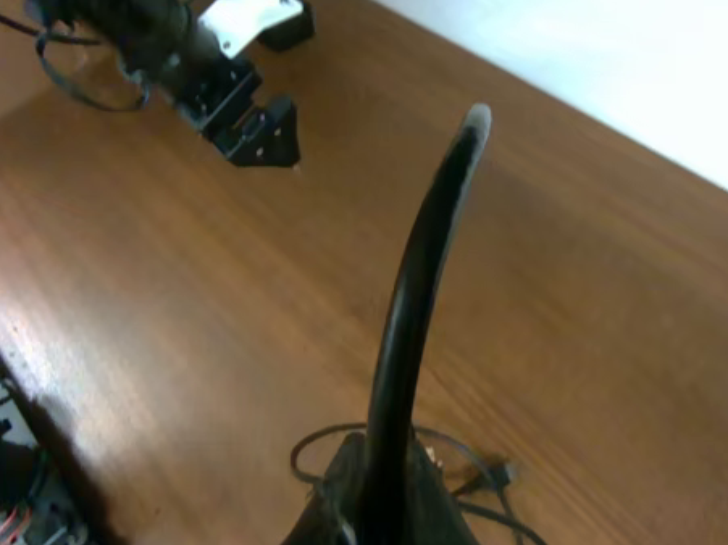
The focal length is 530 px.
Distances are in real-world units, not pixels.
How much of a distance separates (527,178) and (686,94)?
0.649ft

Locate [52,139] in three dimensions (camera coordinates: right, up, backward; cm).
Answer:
(-46.4, 19.9, -79.9)

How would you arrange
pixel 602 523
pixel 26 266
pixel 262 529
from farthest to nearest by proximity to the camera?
1. pixel 26 266
2. pixel 262 529
3. pixel 602 523

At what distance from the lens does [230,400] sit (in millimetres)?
555

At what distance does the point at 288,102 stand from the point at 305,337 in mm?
270

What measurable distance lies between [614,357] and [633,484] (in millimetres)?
123

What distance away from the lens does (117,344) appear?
60.6 centimetres

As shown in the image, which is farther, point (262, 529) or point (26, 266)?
point (26, 266)

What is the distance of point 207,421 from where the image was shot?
1.793 ft

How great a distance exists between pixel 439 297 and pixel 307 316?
0.150m

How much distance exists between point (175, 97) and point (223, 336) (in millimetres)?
290

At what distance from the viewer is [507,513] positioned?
1.526 ft

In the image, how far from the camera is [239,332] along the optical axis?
0.595 m

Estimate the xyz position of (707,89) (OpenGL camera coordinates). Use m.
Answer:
(0.377, 0.201, -0.551)

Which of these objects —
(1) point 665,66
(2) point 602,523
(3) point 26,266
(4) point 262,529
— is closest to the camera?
(2) point 602,523

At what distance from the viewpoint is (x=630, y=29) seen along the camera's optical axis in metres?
0.576

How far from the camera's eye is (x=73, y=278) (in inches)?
26.07

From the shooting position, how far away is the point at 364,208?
0.662 meters

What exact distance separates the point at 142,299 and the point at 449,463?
400 mm

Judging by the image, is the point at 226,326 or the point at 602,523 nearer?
the point at 602,523

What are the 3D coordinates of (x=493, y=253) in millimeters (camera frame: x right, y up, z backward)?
(151, 22, -606)

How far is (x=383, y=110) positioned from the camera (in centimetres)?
74.8

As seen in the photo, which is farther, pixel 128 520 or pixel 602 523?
pixel 128 520
